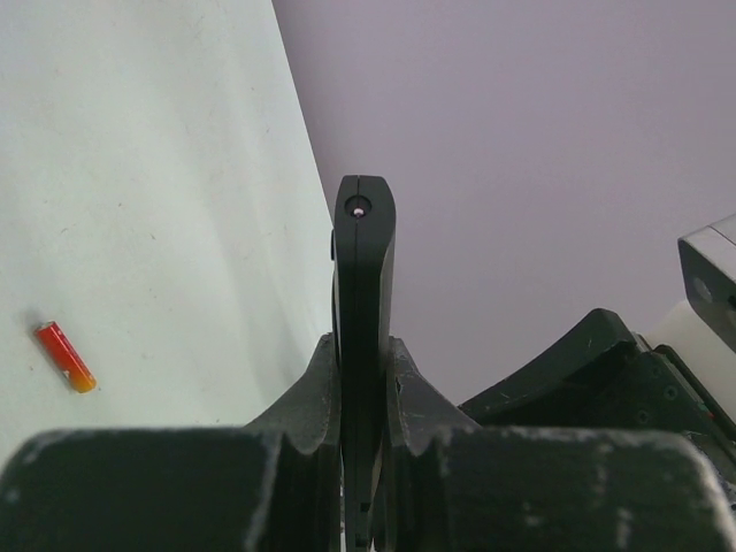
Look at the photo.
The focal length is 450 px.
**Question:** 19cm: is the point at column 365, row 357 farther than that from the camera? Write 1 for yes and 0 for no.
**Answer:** 0

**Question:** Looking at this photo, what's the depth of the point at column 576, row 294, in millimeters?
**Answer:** ~716mm

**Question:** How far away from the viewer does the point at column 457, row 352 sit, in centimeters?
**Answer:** ~79.5cm

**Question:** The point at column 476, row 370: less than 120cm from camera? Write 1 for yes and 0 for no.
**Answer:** 1

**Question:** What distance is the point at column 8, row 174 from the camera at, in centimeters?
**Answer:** ~23.4cm

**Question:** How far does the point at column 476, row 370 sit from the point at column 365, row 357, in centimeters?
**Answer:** ~73.5cm

